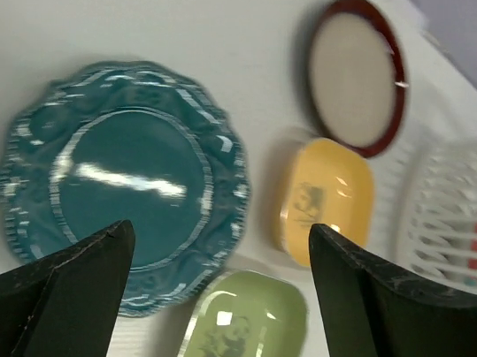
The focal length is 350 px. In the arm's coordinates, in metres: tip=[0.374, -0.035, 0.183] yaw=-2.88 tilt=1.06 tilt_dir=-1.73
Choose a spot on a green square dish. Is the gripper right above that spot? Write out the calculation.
Green square dish: pixel (239, 333)
Where the gripper would land: (107, 217)
Gap right in the picture: about 0.135 m
Gap up in the picture: about -0.124 m
Picture right, in the arm's axes = (cos(yaw), sin(yaw)) = (cos(-2.88), sin(-2.88)) = (-0.966, -0.259)
Picture up, in the arm's axes = (-sin(yaw), cos(yaw)) = (0.259, -0.966)
Move = gap right * picture right + gap up * picture up = 0.135 * (-0.966, -0.259) + (-0.124) * (0.259, -0.966) = (-0.163, 0.085) m
Goal = tip + move = (0.374, -0.035) + (-0.163, 0.085) = (0.211, 0.050) m
Distance to move = sqrt((-0.163)^2 + 0.085^2) = 0.184 m
Lined up (within 0.02 m)? 0.184 >= 0.02, so no
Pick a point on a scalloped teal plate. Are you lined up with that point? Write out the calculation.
Scalloped teal plate: pixel (123, 184)
Where the gripper would land: (107, 217)
Gap right in the picture: about 0.010 m
Gap up in the picture: about 0.027 m
Picture right, in the arm's axes = (cos(yaw), sin(yaw)) = (cos(-2.88), sin(-2.88)) = (-0.966, -0.259)
Picture up, in the arm's axes = (-sin(yaw), cos(yaw)) = (0.259, -0.966)
Move = gap right * picture right + gap up * picture up = 0.010 * (-0.966, -0.259) + 0.027 * (0.259, -0.966) = (-0.003, -0.029) m
Goal = tip + move = (0.374, -0.035) + (-0.003, -0.029) = (0.371, -0.064) m
Distance to move = sqrt((-0.003)^2 + (-0.029)^2) = 0.029 m
Lined up (within 0.02 m)? 0.029 >= 0.02, so no
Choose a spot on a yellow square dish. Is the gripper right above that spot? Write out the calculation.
Yellow square dish: pixel (325, 202)
Where the gripper would land: (107, 217)
Gap right in the picture: about 0.259 m
Gap up in the picture: about 0.011 m
Picture right, in the arm's axes = (cos(yaw), sin(yaw)) = (cos(-2.88), sin(-2.88)) = (-0.966, -0.259)
Picture up, in the arm's axes = (-sin(yaw), cos(yaw)) = (0.259, -0.966)
Move = gap right * picture right + gap up * picture up = 0.259 * (-0.966, -0.259) + 0.011 * (0.259, -0.966) = (-0.247, -0.078) m
Goal = tip + move = (0.374, -0.035) + (-0.247, -0.078) = (0.127, -0.113) m
Distance to move = sqrt((-0.247)^2 + (-0.078)^2) = 0.259 m
Lined up (within 0.02 m)? 0.259 >= 0.02, so no
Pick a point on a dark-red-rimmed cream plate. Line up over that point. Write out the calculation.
Dark-red-rimmed cream plate: pixel (355, 73)
Where the gripper would land: (107, 217)
Gap right in the picture: about 0.315 m
Gap up in the picture: about 0.184 m
Picture right, in the arm's axes = (cos(yaw), sin(yaw)) = (cos(-2.88), sin(-2.88)) = (-0.966, -0.259)
Picture up, in the arm's axes = (-sin(yaw), cos(yaw)) = (0.259, -0.966)
Move = gap right * picture right + gap up * picture up = 0.315 * (-0.966, -0.259) + 0.184 * (0.259, -0.966) = (-0.257, -0.259) m
Goal = tip + move = (0.374, -0.035) + (-0.257, -0.259) = (0.117, -0.294) m
Distance to move = sqrt((-0.257)^2 + (-0.259)^2) = 0.365 m
Lined up to begin with (within 0.02 m)? 0.365 >= 0.02, so no
